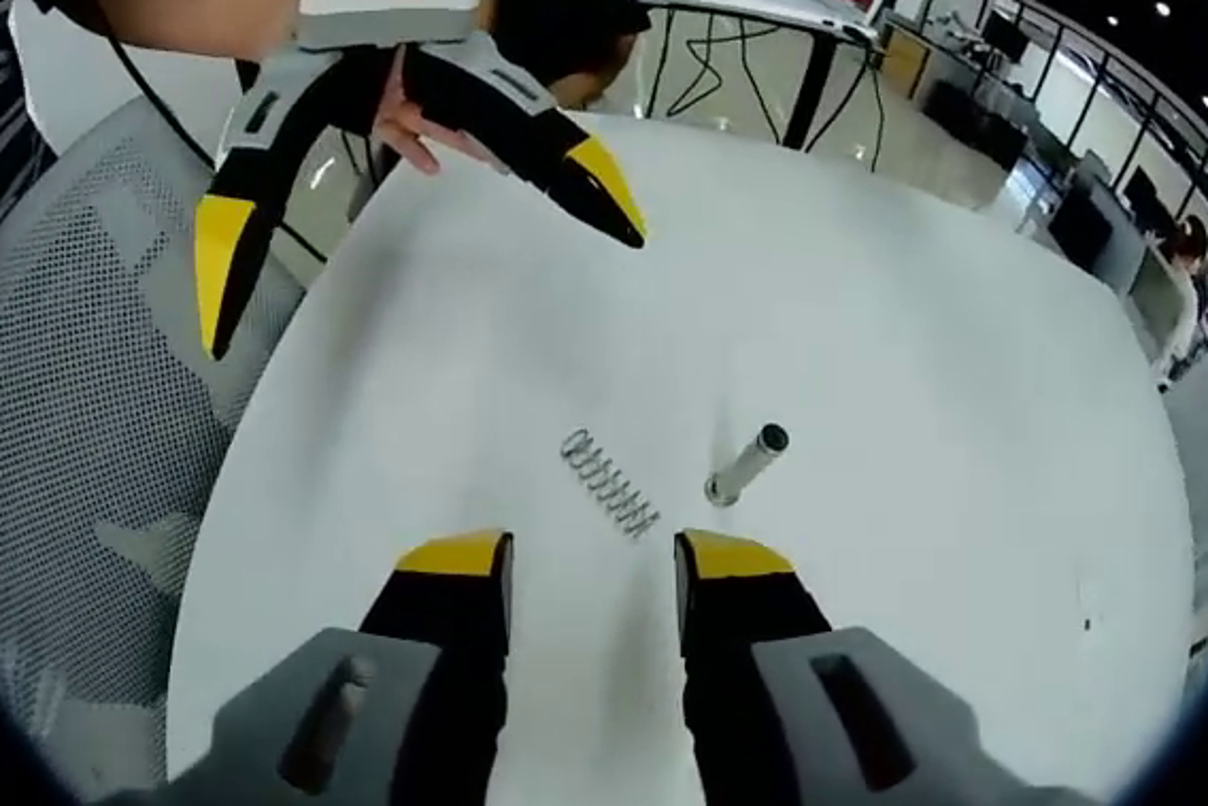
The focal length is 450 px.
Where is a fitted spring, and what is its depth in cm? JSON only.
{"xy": [632, 513], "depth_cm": 18.7}
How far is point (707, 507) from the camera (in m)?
0.191
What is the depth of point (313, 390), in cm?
20.8
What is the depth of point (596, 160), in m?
0.166
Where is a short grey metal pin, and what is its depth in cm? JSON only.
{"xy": [768, 445], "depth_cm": 14.4}
